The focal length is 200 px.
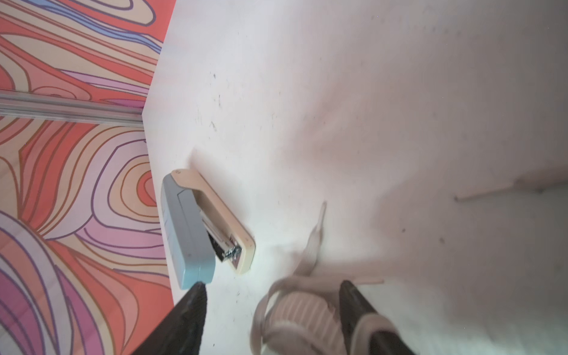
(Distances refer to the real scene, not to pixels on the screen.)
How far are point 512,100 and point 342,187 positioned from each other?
0.258 feet

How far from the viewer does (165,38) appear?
0.343 meters

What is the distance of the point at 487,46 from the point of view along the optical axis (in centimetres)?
8.6

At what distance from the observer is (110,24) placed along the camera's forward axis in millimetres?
334

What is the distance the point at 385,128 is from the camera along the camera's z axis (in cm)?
11.3

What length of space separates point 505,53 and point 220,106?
0.219 m

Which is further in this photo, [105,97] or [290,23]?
[105,97]

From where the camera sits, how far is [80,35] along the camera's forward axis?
1.106 ft

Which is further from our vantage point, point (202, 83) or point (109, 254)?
point (109, 254)

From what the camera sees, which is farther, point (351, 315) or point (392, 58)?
point (392, 58)

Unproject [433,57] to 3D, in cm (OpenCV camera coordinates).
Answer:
(6.9, -5.2, 9.8)

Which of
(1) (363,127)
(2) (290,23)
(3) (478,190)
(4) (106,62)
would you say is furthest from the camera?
(4) (106,62)

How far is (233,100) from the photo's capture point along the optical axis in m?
0.211

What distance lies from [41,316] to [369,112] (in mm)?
569

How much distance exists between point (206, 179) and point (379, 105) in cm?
21.7

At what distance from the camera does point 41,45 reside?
33.5cm

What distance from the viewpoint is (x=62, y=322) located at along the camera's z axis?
0.338m

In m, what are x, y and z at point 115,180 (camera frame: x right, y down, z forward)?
(-0.395, 0.008, 0.455)

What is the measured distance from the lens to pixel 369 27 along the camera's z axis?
11.6 centimetres

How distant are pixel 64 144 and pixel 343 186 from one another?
594 mm

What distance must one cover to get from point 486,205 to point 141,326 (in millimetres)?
563

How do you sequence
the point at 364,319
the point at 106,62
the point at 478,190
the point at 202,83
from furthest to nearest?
the point at 106,62 → the point at 202,83 → the point at 478,190 → the point at 364,319

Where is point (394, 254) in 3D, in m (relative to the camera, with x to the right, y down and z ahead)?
(0.061, 0.040, 0.115)
